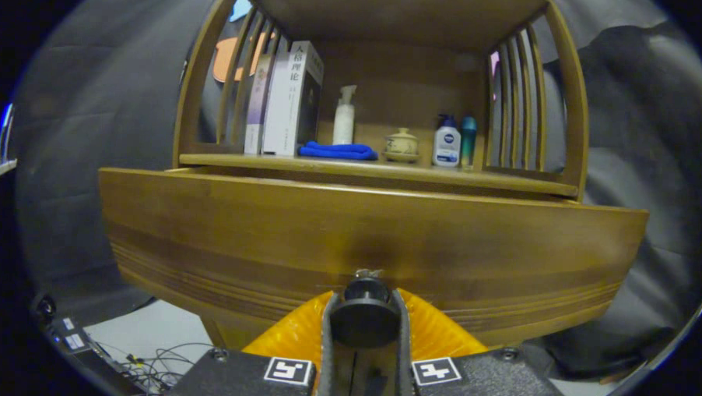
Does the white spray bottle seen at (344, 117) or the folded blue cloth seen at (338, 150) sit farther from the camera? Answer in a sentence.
That's the white spray bottle.
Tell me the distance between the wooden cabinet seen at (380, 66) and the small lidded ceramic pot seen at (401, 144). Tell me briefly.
Close to 255 mm.
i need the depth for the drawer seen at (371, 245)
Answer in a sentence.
I'd say 132 mm.
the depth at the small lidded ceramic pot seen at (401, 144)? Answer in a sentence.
Its depth is about 499 mm.
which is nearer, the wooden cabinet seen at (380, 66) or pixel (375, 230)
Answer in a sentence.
Pixel (375, 230) is nearer.
